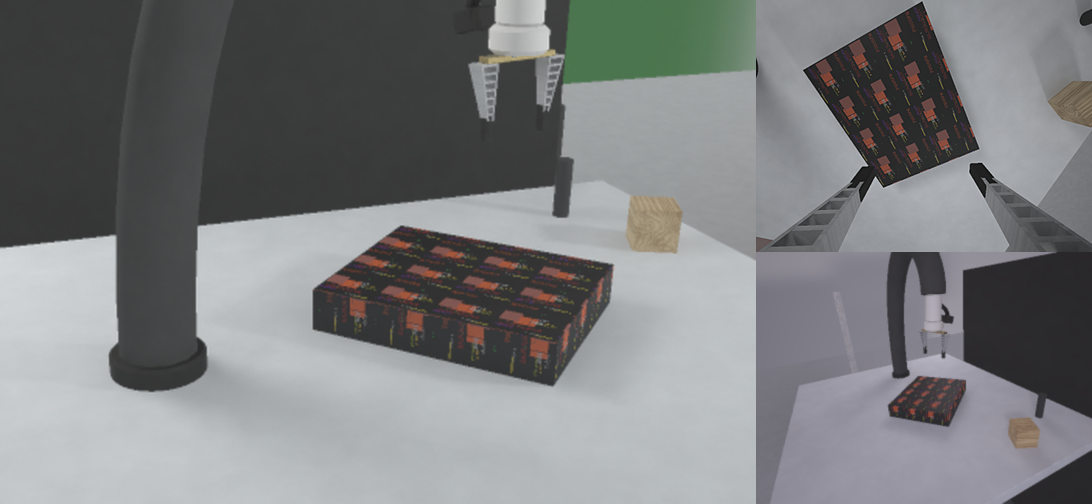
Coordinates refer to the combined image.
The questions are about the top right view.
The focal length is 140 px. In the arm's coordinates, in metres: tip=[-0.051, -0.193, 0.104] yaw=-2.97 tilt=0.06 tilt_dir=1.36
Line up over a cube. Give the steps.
Cube: at (1074, 103)
Going straight down, the gripper lands at: (923, 119)
Offset right in the picture ≈ 0.255 m
Offset up in the picture ≈ 0.025 m
Picture right, in the arm's axes = (cos(yaw), sin(yaw)) = (cos(-2.97), sin(-2.97)) = (-0.985, -0.171)
Picture up, in the arm's axes = (-sin(yaw), cos(yaw)) = (0.171, -0.985)
Move = offset right × picture right + offset up × picture up = 0.255 × (-0.985, -0.171) + 0.025 × (0.171, -0.985) = (-0.247, -0.068) m
Goal = tip + move = (-0.051, -0.193) + (-0.247, -0.068) = (-0.298, -0.261) m
Length of the move = √((-0.247)² + (-0.068)²) = 0.256 m
Lined up before moving (within 0.02 m)? 0.256 ≥ 0.02, so no
